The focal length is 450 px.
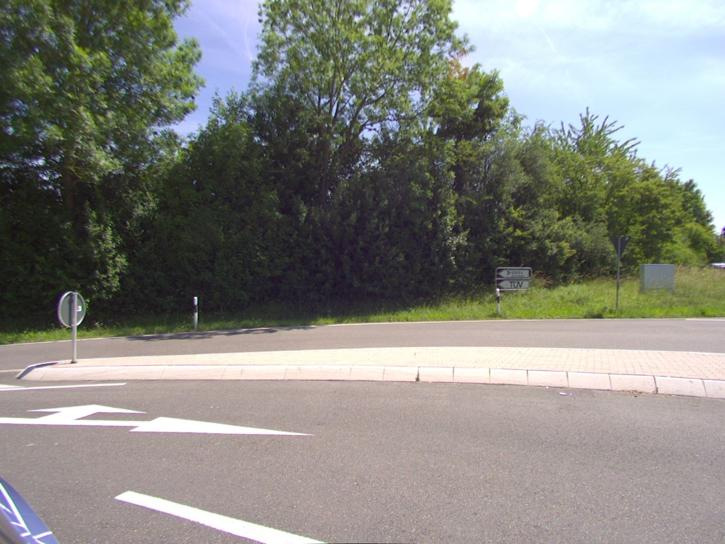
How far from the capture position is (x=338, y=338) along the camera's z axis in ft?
38.7

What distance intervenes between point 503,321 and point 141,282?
1284 centimetres

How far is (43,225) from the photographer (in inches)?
612

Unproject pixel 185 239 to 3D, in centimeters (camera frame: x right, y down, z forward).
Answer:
(-645, -116, 1647)

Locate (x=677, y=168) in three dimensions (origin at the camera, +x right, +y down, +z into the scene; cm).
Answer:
(2651, -844, 3788)

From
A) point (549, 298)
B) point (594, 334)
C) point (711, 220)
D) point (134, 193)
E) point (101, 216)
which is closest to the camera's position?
point (594, 334)

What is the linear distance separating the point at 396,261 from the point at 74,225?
11.7 metres

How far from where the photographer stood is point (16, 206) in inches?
625

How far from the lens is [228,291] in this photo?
1715cm

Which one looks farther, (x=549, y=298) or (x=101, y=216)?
(x=549, y=298)

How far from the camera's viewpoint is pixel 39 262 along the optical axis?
15596mm

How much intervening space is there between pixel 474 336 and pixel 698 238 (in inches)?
2180

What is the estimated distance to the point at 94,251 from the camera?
49.4 ft

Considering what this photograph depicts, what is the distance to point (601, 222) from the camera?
24924 mm

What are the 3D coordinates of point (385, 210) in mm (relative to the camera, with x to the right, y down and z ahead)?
(945, -2422, 18167)

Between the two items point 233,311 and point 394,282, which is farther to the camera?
point 394,282

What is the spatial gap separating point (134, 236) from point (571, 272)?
19008mm

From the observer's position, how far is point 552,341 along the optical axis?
34.1 feet

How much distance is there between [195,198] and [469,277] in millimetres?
11533

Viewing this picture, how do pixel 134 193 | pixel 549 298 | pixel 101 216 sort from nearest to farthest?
pixel 101 216 → pixel 134 193 → pixel 549 298

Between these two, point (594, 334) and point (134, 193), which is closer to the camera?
point (594, 334)

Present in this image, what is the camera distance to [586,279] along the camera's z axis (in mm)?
22276

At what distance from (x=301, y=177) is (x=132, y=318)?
27.2ft
